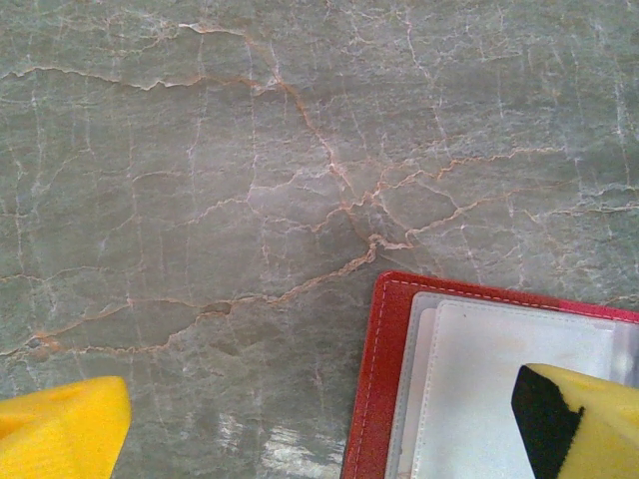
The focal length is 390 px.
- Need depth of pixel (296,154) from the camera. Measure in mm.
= 135
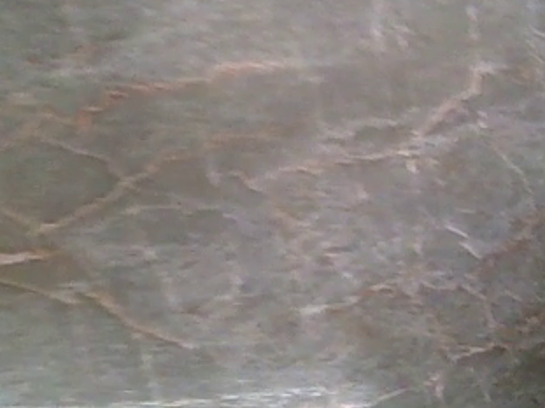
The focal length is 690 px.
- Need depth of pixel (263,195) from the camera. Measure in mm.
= 137
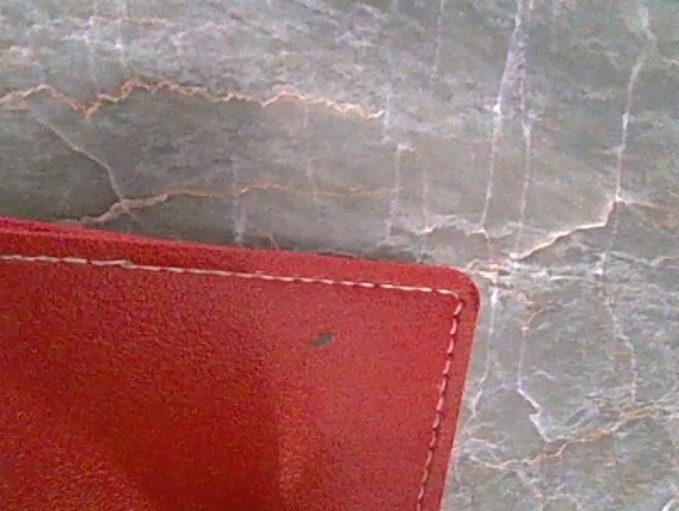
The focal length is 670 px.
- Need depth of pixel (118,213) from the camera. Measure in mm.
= 91
